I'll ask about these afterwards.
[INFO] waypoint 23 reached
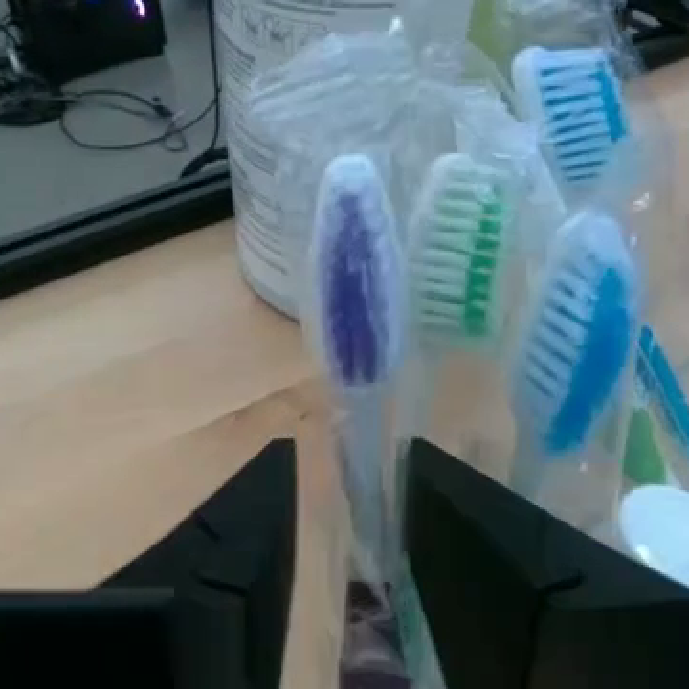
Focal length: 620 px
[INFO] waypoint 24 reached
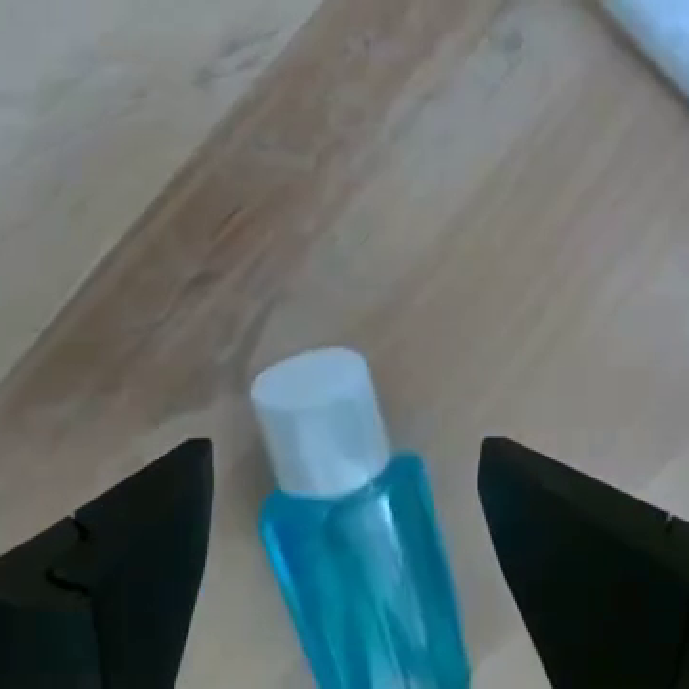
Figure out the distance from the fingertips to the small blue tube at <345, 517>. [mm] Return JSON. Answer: {"result_mm": 22}
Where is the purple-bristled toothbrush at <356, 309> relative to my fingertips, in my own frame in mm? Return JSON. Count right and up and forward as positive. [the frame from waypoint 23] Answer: {"right_mm": 1, "up_mm": 29, "forward_mm": -4}
